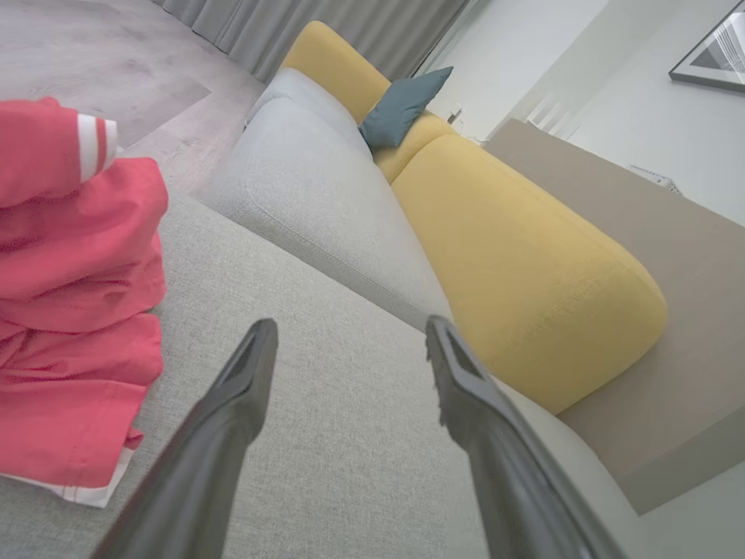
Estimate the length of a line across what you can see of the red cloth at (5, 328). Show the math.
Real size ≈ 14.6 cm
Edges: (3, 473), (10, 102)
Size in the image = √((10 − 3)² + (473 − 102)²) = 371 px
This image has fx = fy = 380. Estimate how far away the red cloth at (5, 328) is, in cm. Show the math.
Distance = focal length × real size / size in the image = 380 × 14.6 / 371 = 15.0 cm
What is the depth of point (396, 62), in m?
3.37
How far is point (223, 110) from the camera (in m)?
2.01
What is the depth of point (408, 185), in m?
1.52
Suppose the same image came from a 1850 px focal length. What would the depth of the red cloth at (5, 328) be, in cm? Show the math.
Distance = focal length × real size / size in the image = 1850 × 14.6 / 371 = 72.8 cm
